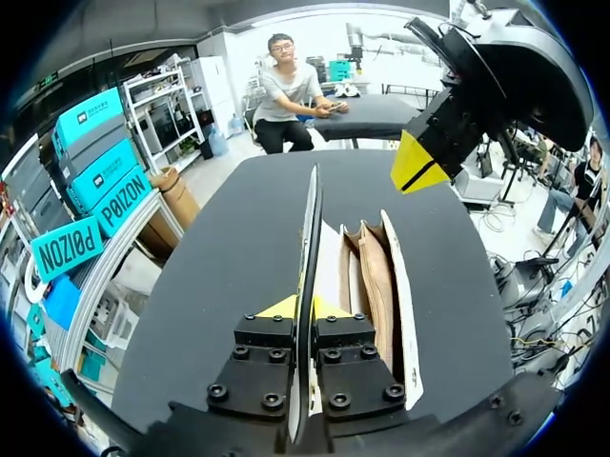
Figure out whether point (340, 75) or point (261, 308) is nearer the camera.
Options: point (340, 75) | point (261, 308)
point (261, 308)
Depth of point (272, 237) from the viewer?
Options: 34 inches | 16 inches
16 inches
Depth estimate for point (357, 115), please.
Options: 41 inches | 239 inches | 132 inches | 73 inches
41 inches
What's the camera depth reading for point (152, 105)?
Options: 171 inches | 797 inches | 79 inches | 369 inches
79 inches
